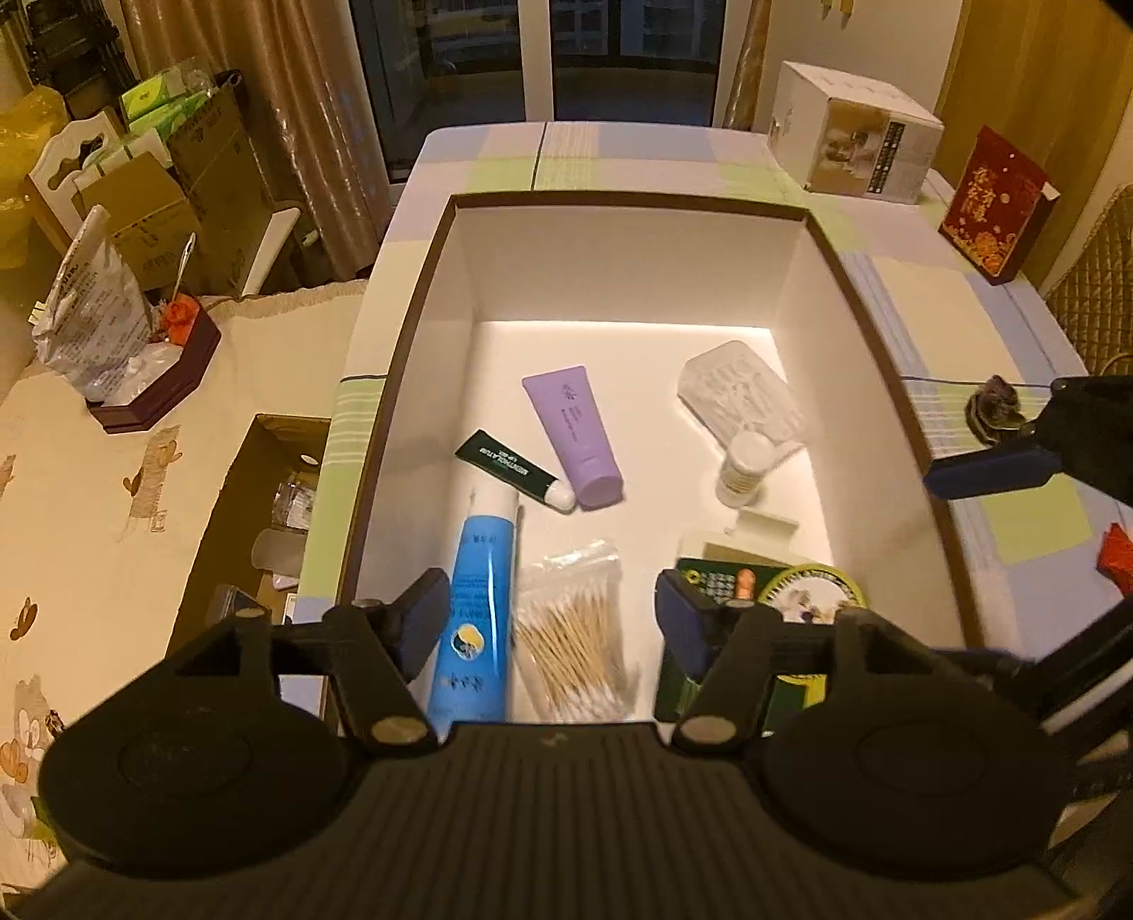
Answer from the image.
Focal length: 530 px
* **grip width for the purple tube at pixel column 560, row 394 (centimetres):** 3
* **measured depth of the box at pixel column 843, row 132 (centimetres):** 40
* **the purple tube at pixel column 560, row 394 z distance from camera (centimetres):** 31
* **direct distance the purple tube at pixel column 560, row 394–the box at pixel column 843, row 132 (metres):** 0.42
